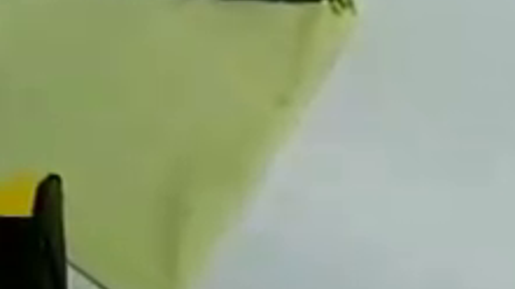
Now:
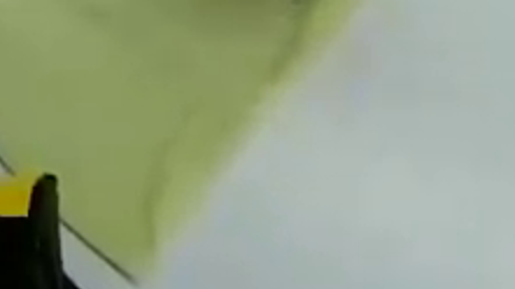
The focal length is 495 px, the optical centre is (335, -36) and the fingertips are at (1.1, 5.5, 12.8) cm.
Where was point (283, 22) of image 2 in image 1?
[284, 48]
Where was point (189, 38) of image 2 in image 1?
[190, 70]
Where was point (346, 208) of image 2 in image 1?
[364, 232]
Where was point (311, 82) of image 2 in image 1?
[317, 108]
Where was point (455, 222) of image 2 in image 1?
[471, 236]
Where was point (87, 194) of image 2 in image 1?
[104, 237]
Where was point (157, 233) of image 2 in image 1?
[179, 273]
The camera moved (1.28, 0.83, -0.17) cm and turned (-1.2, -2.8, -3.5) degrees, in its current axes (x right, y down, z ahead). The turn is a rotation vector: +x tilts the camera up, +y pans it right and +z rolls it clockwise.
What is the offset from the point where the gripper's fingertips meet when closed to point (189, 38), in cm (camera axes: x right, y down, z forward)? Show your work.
Match in image 1: (190, 70)
Lens distortion: too large to triangulate
Depth by eye ≈ 31.0 cm
Right of the camera ≈ -9.5 cm
Down from the camera ≈ 4.8 cm
Offset = (right, down, depth) − fingertips = (-9.5, 4.8, 31.0) − (1.1, 5.5, 12.8) = (-10.6, -0.7, 18.2) cm
Would the fingertips close on that exact spot? no
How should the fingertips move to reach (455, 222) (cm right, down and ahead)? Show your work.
Match in image 1: (471, 236)
Lens distortion: too large to triangulate
Depth by eye ≈ 20.0 cm
Right of the camera ≈ 5.5 cm
Down from the camera ≈ 11.8 cm
Offset = (right, down, depth) − fingertips = (5.5, 11.8, 20.0) − (1.1, 5.5, 12.8) = (4.4, 6.3, 7.2) cm
Would the fingertips close on that exact spot? no
